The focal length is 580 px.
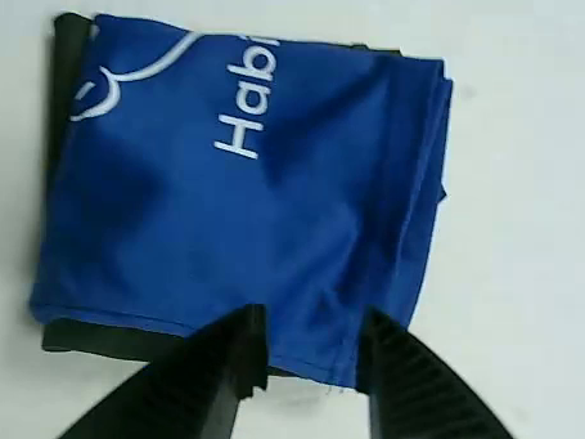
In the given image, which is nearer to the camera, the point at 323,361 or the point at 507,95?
the point at 323,361

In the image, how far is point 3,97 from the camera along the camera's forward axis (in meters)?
0.271

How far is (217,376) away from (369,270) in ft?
0.491

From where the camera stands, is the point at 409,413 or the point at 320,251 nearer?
the point at 409,413

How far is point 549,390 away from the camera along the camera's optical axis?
30.4cm

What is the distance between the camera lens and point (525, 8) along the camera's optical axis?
335mm

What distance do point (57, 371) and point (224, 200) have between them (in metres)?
0.109

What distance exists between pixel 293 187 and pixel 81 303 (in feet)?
0.324

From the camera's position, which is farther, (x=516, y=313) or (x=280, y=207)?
(x=516, y=313)

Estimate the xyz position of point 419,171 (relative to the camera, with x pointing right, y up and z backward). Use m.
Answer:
(0.054, 0.020, -0.246)

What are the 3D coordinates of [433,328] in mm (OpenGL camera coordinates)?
(73, -56, -297)

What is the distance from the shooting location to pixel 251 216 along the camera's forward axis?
243 millimetres

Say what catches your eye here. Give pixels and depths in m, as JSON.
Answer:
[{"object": "blue shirt", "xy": [250, 204], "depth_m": 0.246}, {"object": "dark shirt", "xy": [88, 339], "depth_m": 0.236}]

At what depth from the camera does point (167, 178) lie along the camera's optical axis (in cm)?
23.5

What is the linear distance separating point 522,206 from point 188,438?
10.65 inches

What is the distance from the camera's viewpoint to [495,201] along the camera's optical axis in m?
0.314

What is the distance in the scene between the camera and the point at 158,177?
0.235 metres

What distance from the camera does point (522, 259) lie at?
12.29 inches
